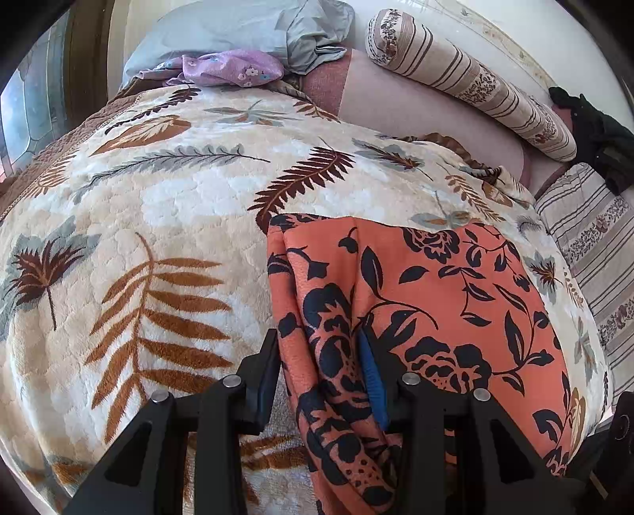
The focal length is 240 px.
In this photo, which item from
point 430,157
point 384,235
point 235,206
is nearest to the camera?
point 384,235

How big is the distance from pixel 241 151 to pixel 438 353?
0.29m

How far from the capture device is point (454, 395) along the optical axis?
0.07m

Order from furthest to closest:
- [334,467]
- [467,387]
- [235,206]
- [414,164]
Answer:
[414,164] → [235,206] → [467,387] → [334,467]

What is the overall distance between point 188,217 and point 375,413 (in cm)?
19.3

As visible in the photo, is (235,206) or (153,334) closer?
(153,334)

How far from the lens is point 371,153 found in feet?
1.19

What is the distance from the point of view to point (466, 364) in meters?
0.11

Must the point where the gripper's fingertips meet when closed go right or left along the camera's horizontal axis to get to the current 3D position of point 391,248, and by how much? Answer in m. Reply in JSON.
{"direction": "right", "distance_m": 0.051}

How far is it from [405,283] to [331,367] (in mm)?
78

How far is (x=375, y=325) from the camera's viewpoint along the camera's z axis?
0.13 metres

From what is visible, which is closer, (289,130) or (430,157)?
(289,130)

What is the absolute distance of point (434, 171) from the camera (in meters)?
0.40

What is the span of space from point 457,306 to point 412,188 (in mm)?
238

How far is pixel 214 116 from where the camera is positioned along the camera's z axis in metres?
0.32

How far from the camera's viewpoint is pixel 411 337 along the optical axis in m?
0.12

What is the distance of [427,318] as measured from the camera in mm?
129

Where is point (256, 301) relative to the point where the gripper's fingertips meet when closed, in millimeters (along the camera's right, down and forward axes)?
(-38, -16, 22)

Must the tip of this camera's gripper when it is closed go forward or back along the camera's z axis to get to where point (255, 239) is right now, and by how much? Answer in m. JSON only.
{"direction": "forward", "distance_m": 0.056}

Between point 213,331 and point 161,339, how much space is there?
3.2cm

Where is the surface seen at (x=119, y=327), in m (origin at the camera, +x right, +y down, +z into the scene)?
(-0.116, 0.032, 0.106)

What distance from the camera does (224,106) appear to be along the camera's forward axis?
356 mm

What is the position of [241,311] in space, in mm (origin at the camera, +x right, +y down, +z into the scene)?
(-46, 24, 145)

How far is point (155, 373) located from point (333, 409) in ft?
0.30

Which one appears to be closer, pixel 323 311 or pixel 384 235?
pixel 323 311

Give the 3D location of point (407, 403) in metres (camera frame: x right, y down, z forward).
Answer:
(0.030, 0.043, 0.068)

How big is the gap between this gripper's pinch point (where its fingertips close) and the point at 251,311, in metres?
0.04
